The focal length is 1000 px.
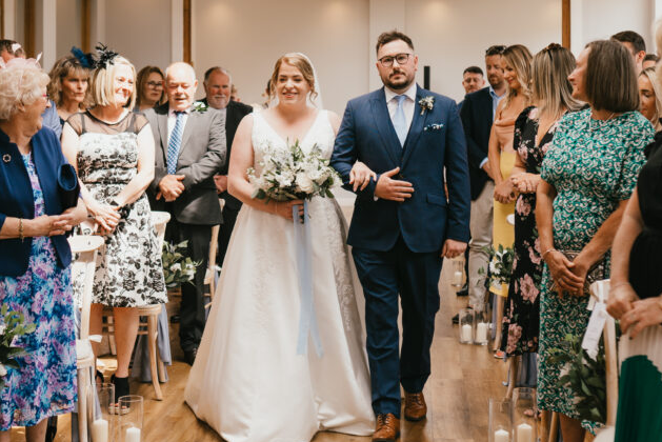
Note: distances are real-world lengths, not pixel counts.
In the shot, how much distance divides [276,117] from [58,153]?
4.05 ft

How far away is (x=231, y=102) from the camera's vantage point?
712 cm

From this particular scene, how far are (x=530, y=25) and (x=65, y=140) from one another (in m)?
15.6

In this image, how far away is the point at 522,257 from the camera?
4.67 metres

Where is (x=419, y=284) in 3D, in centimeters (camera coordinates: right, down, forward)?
(42, 30, 476)

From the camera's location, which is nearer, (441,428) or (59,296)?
(59,296)

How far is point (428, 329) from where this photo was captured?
4.90 meters

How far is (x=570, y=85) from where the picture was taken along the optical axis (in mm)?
4665

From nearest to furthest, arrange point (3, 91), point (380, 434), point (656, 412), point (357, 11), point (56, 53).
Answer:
1. point (656, 412)
2. point (3, 91)
3. point (380, 434)
4. point (56, 53)
5. point (357, 11)

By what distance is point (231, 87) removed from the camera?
9707 mm

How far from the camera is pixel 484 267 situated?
7190 mm

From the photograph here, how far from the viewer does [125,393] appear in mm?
5295

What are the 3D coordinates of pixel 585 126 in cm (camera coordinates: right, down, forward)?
(93, -34, 370)

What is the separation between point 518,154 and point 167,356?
2.54 m

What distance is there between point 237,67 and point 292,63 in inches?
588

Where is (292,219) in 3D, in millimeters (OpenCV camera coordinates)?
(-184, -7, 4731)

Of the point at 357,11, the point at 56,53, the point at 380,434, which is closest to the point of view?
the point at 380,434

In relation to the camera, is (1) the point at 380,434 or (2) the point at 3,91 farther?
(1) the point at 380,434

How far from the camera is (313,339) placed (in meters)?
4.71

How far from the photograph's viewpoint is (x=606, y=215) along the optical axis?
12.2 feet

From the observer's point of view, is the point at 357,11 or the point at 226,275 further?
the point at 357,11

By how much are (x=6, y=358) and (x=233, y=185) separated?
167 centimetres

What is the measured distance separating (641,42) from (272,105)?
3.22 meters
